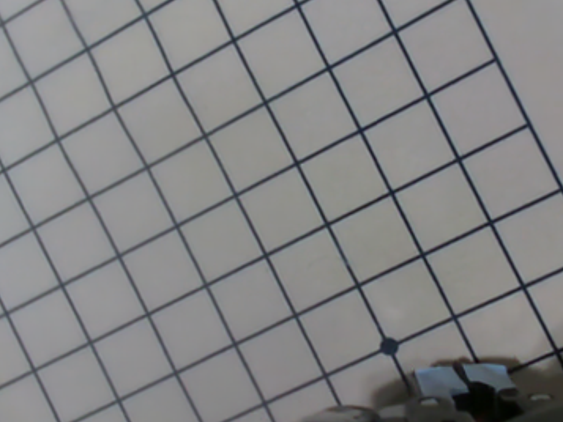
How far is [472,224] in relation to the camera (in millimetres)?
223

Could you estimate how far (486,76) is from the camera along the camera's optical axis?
219mm

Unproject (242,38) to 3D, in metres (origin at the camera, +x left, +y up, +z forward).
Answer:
(0.013, 0.057, 0.238)

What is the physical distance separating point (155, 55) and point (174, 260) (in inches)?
2.74

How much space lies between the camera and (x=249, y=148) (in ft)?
0.785

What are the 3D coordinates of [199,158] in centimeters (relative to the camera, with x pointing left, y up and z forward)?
(2.7, 1.8, 24.4)

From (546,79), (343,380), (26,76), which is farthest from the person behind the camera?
(26,76)

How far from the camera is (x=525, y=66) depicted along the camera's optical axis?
216 mm

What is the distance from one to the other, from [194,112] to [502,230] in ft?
0.356

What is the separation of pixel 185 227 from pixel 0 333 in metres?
0.080

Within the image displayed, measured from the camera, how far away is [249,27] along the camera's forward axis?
0.777ft

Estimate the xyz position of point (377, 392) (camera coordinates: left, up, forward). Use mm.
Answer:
(-32, -60, 233)

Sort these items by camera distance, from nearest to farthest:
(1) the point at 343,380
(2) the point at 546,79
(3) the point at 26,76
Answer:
(2) the point at 546,79, (1) the point at 343,380, (3) the point at 26,76

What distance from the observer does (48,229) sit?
259 millimetres

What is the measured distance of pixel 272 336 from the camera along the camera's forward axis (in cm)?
24.1

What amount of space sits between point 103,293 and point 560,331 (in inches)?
6.08

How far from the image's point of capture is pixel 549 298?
218mm

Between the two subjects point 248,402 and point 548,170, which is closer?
point 548,170

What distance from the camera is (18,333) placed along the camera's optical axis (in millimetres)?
264

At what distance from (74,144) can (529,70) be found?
15.4 centimetres

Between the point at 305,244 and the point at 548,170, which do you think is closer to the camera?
the point at 548,170

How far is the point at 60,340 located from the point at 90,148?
69mm

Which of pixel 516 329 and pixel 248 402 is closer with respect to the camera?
pixel 516 329
